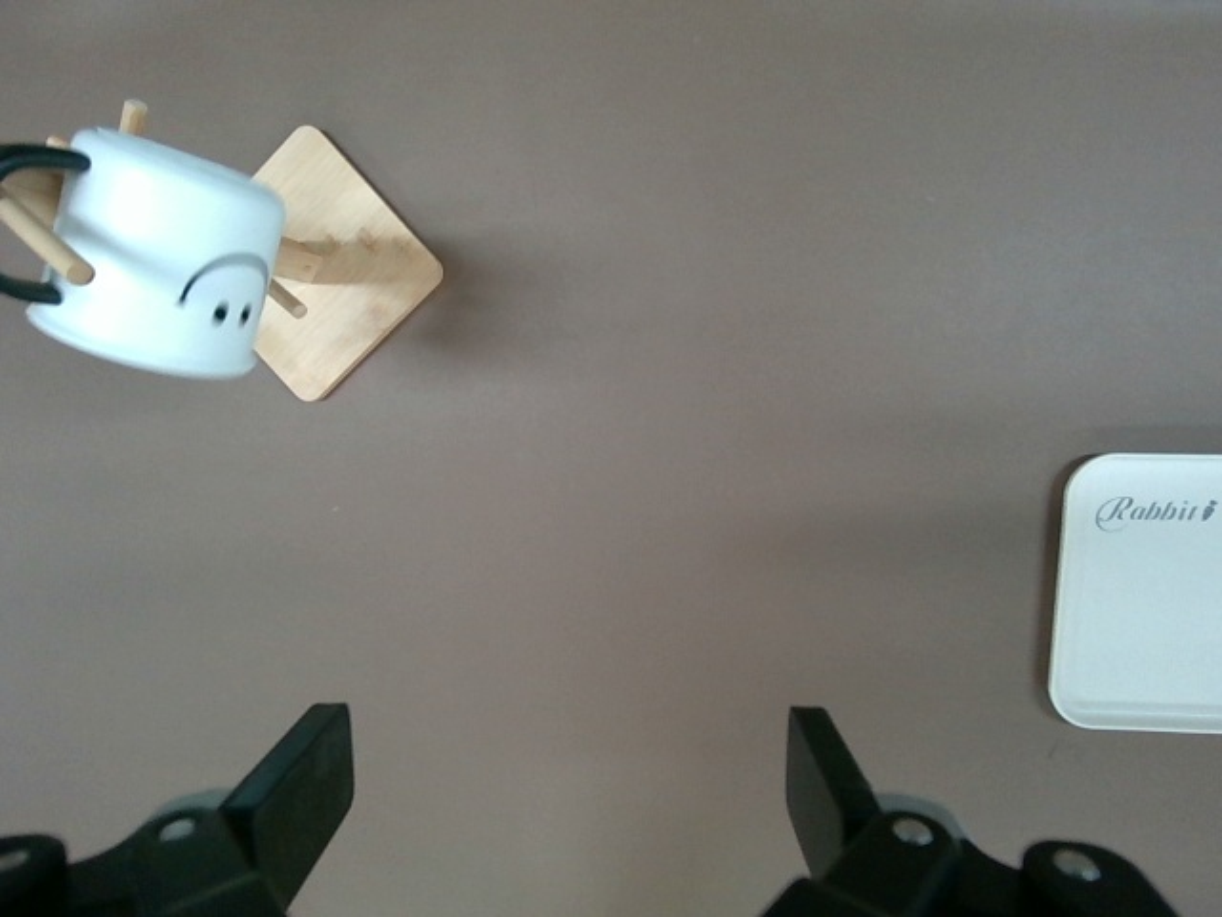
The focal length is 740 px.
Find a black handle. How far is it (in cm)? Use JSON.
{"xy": [20, 287], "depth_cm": 30.7}
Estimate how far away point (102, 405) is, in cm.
62.8
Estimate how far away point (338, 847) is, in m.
0.66
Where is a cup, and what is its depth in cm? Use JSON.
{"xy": [176, 230], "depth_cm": 31.3}
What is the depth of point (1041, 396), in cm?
56.4
